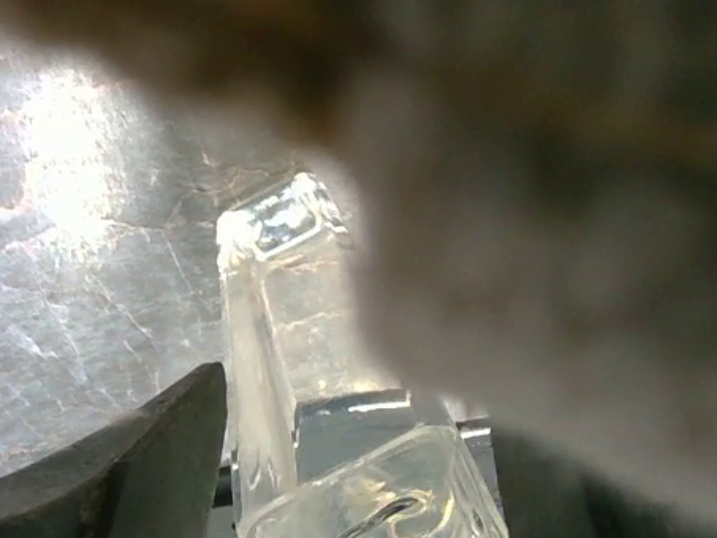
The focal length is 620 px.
The front-to-back separation from point (35, 5) back to point (117, 348) is 6 cm.
Point (117, 348) and point (97, 162) sit about 8 cm from each other.
Point (97, 162) lies at roughly 23 cm from the camera.
The camera is separated from point (70, 102) by 22 cm.
In the depth comparison of point (165, 179) and point (350, 526), the closer one is point (350, 526).
The z-distance from the camera to point (141, 111) is 22 cm.
